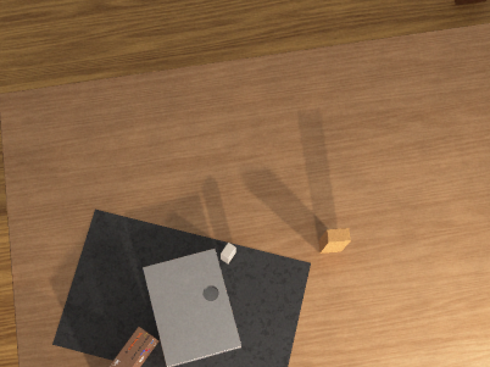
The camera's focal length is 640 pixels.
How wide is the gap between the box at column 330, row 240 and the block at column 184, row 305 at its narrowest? 0.188 metres
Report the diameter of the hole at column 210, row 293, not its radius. 0.028 metres
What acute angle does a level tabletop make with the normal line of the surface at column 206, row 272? 90°
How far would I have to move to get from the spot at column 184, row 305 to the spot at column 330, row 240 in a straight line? 0.276 metres
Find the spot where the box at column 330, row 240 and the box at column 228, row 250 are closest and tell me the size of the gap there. 0.156 metres
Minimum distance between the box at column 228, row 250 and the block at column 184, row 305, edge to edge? 0.007 metres
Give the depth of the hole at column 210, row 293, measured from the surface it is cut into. 0.025 metres
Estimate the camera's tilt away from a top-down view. 17°
